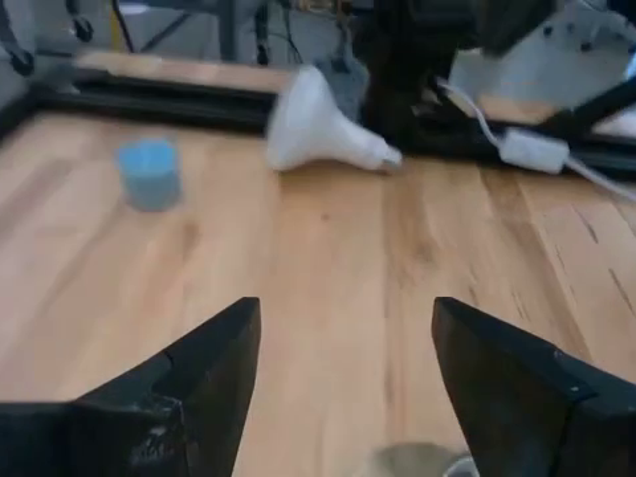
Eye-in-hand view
<question>Along the camera axes (x right, y down, z forward), how far is the lightbulb from the camera in each direction? Give signed values in cm.</question>
<answer>(0.3, -10.6, 36.7)</answer>
